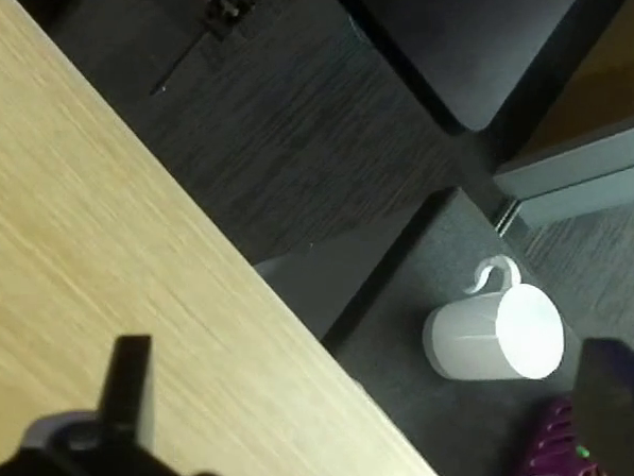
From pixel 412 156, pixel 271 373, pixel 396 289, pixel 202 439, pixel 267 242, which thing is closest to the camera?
pixel 202 439

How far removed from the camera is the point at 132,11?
4.199 feet

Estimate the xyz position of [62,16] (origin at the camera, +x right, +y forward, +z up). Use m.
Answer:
(-0.267, 0.802, 0.233)

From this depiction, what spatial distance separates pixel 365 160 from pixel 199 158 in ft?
1.18

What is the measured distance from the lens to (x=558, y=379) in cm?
76.9

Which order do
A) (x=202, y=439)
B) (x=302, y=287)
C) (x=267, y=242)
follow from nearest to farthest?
(x=202, y=439)
(x=302, y=287)
(x=267, y=242)

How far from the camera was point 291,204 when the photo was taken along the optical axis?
1399mm

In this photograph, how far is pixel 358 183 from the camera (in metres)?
1.50

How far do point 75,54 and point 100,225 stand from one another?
951 mm

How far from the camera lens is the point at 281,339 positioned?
1.279 feet

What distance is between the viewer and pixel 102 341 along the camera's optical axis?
0.33m

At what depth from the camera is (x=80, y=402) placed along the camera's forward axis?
32.1cm

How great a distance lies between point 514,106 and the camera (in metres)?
1.80

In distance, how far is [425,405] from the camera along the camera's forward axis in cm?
67.4

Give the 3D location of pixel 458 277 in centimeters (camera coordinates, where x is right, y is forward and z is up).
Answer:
(12.7, 73.0, -3.7)

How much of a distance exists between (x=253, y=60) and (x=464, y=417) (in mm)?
892

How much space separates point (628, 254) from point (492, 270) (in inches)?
57.43

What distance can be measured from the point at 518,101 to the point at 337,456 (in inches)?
60.38

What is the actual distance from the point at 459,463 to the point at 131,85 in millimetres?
841

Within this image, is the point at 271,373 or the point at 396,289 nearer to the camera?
the point at 271,373

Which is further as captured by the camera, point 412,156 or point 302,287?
point 412,156

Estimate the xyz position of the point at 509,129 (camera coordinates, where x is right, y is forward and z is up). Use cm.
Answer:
(41.6, 178.7, 23.7)

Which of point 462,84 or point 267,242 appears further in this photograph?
point 267,242
